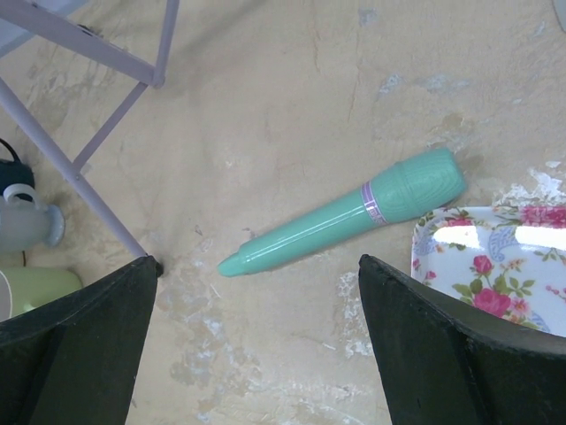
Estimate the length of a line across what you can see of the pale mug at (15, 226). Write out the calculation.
Physical span ≈ 8.9 cm
Endpoints: (9, 186), (20, 250)
Span in the image = √((20 - 9)² + (250 - 186)²) = 65 px
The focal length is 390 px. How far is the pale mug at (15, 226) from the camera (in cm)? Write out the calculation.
Depth = focal length × physical span / span in the image = 390 × 8.9 / 65 = 53.4 cm
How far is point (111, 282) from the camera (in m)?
0.113
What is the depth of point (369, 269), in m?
0.135
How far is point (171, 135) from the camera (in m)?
0.462
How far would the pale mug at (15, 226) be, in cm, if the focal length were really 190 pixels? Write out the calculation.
Depth = focal length × physical span / span in the image = 190 × 8.9 / 65 = 26.0 cm
